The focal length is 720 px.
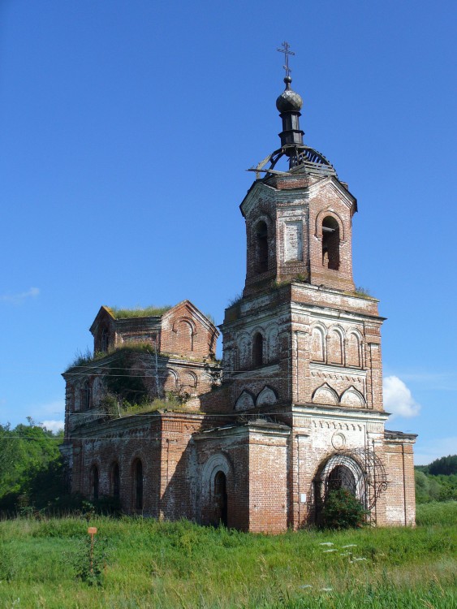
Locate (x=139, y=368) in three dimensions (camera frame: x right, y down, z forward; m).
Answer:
(-3.59, 2.56, 28.84)

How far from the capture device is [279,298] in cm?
2219

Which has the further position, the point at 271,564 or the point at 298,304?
the point at 298,304

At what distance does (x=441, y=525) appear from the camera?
68.7 feet

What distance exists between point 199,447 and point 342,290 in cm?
678

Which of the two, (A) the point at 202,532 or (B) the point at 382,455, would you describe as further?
(B) the point at 382,455

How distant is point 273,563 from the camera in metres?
14.9

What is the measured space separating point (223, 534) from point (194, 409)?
18.4 feet

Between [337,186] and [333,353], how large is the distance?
577cm

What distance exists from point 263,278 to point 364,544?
9585mm

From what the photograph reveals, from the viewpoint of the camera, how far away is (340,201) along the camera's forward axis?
2419 centimetres

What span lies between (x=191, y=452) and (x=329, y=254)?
26.1 feet

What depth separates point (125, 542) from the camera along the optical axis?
1795 cm

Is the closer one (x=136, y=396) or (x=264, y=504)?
(x=264, y=504)

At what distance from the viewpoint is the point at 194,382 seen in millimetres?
29594

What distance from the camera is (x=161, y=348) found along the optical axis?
2942cm

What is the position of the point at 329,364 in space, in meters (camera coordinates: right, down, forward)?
(3.12, 1.86, 22.05)

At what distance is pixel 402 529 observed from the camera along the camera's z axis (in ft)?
65.3

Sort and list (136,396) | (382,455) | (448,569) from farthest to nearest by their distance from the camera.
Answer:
(136,396) > (382,455) > (448,569)

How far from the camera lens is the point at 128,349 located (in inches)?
1156

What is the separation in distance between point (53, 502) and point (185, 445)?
693cm

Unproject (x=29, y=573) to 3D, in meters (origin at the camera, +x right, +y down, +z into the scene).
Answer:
(-3.96, 5.35, 14.28)

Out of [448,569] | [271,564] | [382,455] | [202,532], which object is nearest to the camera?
[448,569]
